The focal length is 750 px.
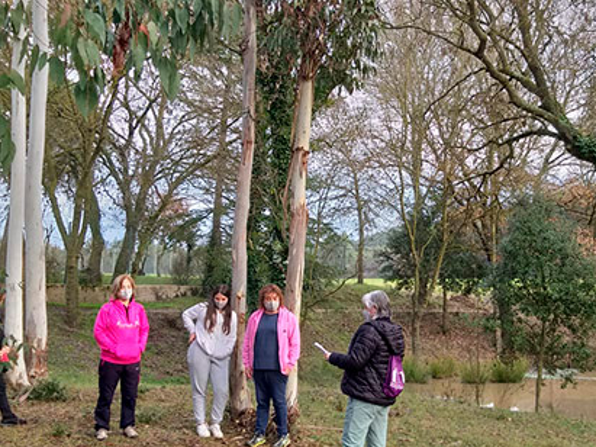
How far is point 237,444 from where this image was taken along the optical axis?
312 inches

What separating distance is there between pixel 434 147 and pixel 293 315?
15915 millimetres

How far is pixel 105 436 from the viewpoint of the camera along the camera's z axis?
7996 millimetres

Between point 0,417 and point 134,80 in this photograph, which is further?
point 0,417

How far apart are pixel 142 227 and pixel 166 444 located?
16858mm

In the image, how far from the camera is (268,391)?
7727 mm

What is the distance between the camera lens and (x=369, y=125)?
24923 mm

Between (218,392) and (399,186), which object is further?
(399,186)

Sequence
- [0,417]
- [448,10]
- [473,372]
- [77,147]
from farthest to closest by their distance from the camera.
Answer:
[77,147] → [473,372] → [448,10] → [0,417]

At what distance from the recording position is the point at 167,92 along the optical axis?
301 centimetres

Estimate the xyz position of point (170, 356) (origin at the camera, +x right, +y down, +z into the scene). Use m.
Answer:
(-3.40, 3.57, 20.54)

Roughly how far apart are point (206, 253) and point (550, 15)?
44.3 ft

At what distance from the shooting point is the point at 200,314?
8349 millimetres

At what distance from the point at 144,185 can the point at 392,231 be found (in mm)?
10502

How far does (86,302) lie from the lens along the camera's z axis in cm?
2602

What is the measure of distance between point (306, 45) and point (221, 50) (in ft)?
29.9

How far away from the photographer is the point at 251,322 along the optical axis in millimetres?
7762

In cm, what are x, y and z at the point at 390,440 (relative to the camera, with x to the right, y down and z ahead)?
(111, 259, 887)

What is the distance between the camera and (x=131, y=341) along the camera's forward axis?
7873mm

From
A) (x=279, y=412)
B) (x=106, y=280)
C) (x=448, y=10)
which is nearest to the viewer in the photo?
(x=279, y=412)

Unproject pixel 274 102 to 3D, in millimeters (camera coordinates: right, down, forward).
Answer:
(-368, -2007, 12596)

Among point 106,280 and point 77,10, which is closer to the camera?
point 77,10

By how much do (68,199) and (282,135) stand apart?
13732 mm
